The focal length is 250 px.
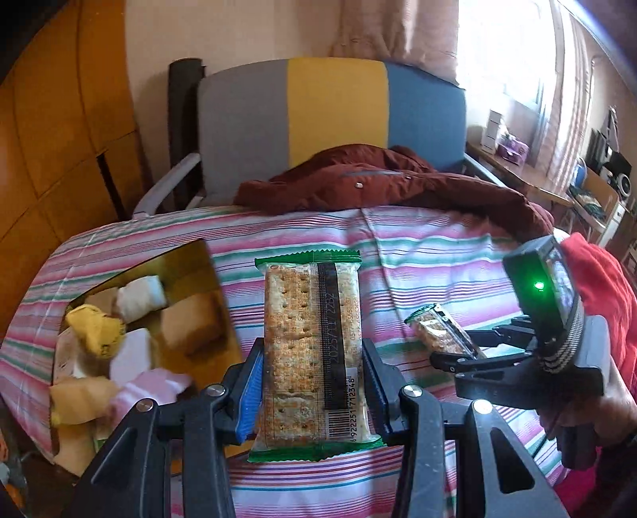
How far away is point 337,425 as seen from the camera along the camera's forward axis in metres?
0.089

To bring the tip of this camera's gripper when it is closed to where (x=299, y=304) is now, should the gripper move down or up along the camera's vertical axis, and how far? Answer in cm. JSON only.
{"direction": "up", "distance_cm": 2.3}

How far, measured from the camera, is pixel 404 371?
0.227m

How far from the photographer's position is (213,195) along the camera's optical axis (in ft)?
3.075

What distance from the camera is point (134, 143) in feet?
2.945

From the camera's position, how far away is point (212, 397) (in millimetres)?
70

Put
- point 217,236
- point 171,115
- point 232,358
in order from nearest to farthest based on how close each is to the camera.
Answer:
point 232,358 < point 217,236 < point 171,115

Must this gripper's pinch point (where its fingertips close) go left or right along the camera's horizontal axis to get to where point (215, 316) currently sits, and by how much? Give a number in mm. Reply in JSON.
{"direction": "left", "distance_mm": 102}

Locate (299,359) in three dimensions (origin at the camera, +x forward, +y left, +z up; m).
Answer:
(0.102, 0.006, -0.035)

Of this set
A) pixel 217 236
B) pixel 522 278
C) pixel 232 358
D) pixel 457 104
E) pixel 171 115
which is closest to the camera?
pixel 522 278

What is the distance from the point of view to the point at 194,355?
0.800 ft

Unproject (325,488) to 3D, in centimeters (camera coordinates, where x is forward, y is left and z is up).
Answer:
(15.1, -1.0, -17.7)

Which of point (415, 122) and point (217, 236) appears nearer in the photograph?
point (217, 236)

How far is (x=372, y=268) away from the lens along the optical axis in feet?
1.087

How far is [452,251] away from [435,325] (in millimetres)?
191

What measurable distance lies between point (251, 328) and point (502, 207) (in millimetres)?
542

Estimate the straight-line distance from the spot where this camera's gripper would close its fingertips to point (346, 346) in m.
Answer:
0.030

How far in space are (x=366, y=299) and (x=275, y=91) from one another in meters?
0.848

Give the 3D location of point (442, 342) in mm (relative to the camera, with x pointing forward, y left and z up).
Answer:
(218, -131, -64)

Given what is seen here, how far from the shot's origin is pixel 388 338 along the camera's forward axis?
255 millimetres

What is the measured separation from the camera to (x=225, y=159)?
33.53 inches

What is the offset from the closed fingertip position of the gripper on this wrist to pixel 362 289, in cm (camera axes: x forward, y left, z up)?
(18.1, -6.3, 2.2)

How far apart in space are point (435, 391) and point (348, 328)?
17.3 cm

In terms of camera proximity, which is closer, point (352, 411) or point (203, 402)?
point (203, 402)

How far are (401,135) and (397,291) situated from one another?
0.780 m

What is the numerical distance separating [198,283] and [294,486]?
0.276 m
